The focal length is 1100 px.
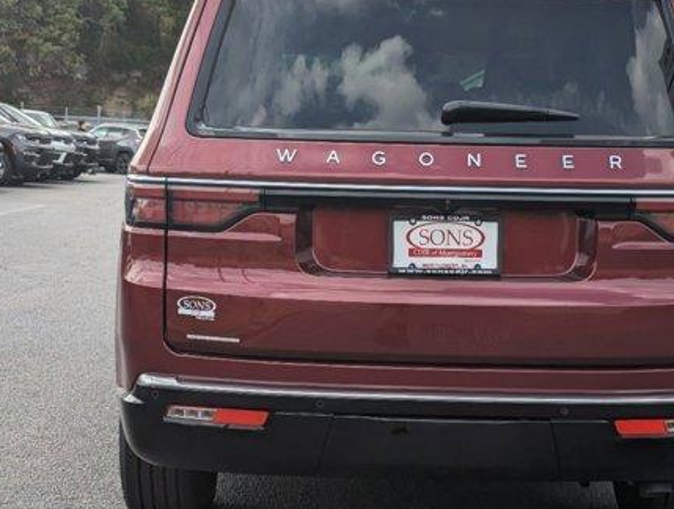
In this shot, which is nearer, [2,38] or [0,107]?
[0,107]

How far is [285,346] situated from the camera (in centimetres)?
318

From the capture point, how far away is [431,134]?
10.6 ft

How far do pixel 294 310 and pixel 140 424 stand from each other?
0.59 m

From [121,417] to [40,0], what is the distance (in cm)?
4734

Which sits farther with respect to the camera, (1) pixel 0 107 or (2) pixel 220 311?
(1) pixel 0 107

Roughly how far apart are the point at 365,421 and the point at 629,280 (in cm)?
86

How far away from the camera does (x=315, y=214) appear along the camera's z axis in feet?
10.6

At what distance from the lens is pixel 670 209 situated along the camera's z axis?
3172 millimetres

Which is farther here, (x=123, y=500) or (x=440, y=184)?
(x=123, y=500)

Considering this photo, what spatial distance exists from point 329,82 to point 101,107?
52.6m

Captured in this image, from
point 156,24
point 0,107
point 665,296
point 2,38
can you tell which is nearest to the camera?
point 665,296

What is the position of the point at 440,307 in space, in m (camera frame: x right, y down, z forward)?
(0.30, 0.15, 3.14)

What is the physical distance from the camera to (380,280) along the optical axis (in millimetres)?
3191

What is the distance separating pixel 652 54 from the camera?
3.35m

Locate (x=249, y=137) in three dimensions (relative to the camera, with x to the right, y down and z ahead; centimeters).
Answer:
(-26, -34, 325)

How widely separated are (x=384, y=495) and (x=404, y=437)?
1315mm

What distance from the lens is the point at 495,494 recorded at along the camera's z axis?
14.5ft

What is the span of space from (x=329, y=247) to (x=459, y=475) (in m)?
0.76

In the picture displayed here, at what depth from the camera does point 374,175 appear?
125 inches

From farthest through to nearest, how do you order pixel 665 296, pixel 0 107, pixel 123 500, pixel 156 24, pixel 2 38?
pixel 156 24, pixel 2 38, pixel 0 107, pixel 123 500, pixel 665 296

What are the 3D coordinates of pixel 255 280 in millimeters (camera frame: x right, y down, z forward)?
(-235, 74, 3197)

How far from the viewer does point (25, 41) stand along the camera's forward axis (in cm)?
4711
